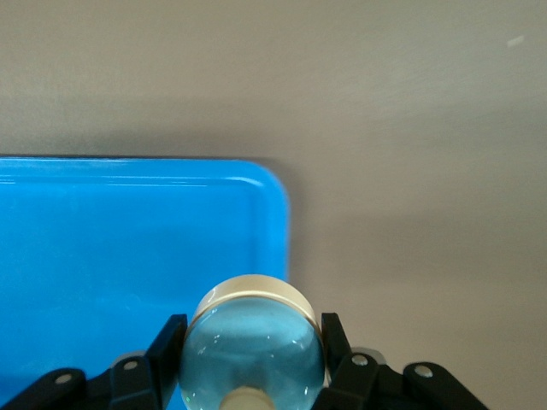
Out of point (484,351) and point (32,57), which one is the farther away?
Farther: point (484,351)
Estimate depth: point (489,120). A rough figure will do.
I'd say 26 centimetres.
Depth estimate for point (337,62), please. A rough figure will do.
Roughly 25 centimetres from the viewpoint.
What's the straight distance from point (17,235) over to point (484,351)? A rough figure will do.
Estimated: 44 centimetres.
How far into the scene is point (237,262), counting from the camera? A rough figure will do.
I'd estimate 28 centimetres.
i need the depth for point (17,235)
A rough figure will do.
The camera is 28 centimetres from point (17,235).
How far off is point (55,131) from whoever took this picture? A rough figure will do.
Roughly 26 centimetres from the viewpoint.
